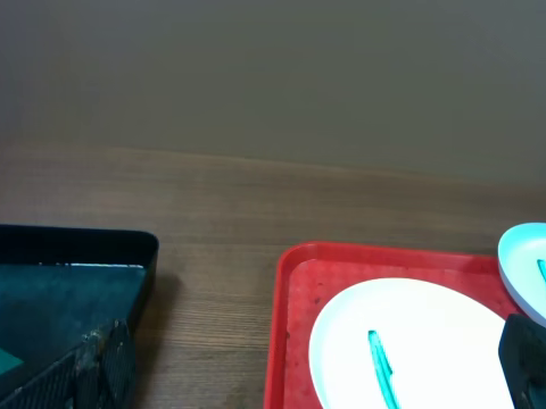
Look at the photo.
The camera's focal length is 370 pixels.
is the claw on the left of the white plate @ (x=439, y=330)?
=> yep
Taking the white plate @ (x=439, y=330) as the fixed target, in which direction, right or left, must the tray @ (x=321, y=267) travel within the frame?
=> right
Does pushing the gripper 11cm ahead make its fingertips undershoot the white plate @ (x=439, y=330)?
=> yep
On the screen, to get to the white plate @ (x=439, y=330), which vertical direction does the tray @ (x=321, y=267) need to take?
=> down
